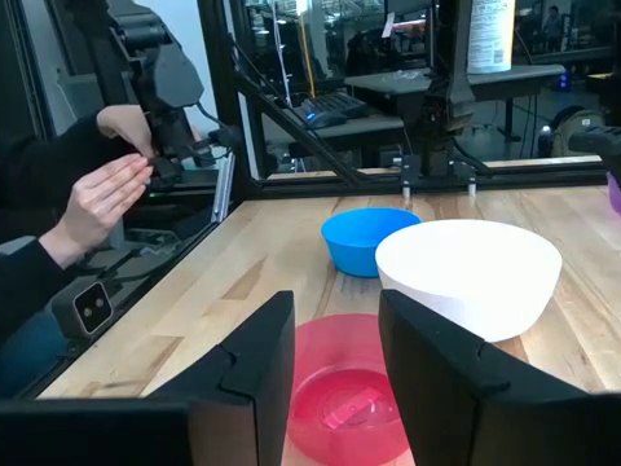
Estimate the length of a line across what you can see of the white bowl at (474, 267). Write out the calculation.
True size ≈ 15.0 cm
Edge pixels: (401, 230), (545, 305)
Apparent size = √((545 − 401)² + (305 − 230)²) = 162 px
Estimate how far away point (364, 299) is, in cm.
44.5
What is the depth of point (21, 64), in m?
1.49
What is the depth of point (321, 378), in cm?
33.6
